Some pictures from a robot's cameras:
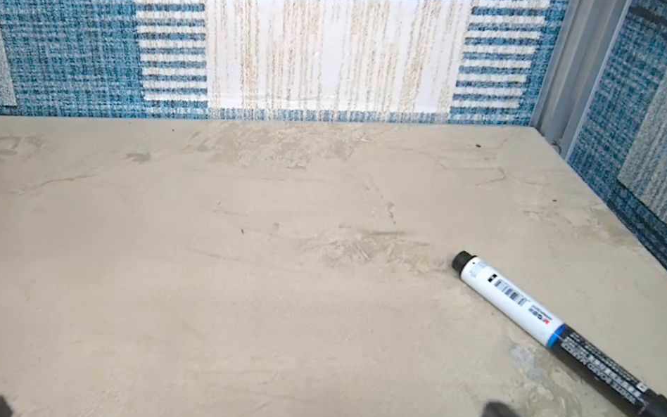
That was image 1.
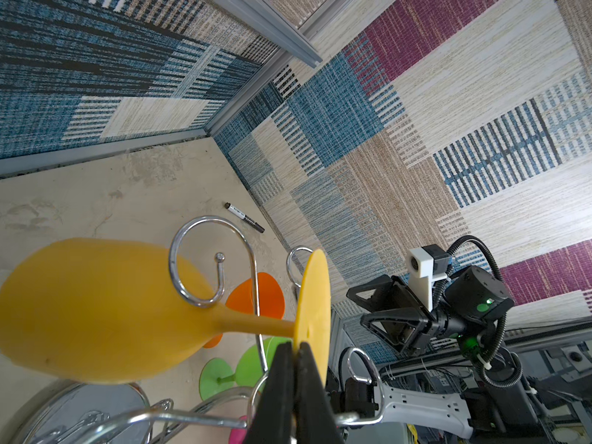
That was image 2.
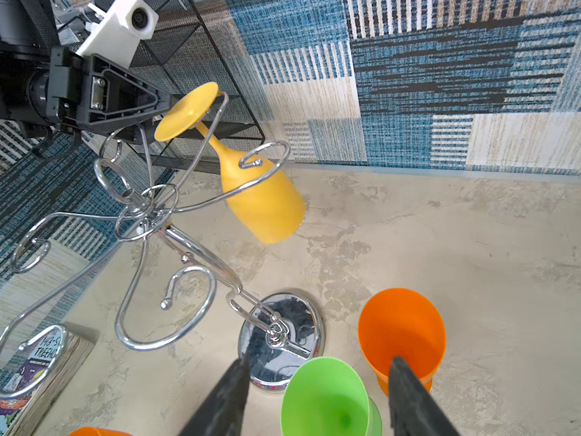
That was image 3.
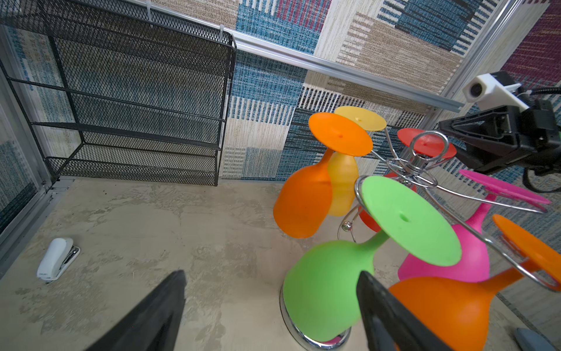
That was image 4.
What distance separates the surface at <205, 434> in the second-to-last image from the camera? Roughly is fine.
7 cm
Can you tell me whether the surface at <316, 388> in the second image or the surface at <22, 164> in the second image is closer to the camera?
the surface at <316, 388> in the second image
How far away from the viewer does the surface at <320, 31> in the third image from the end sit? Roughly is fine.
62 cm
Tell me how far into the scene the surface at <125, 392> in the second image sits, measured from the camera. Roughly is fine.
34 cm
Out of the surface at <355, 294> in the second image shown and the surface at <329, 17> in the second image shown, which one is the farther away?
the surface at <329, 17> in the second image shown
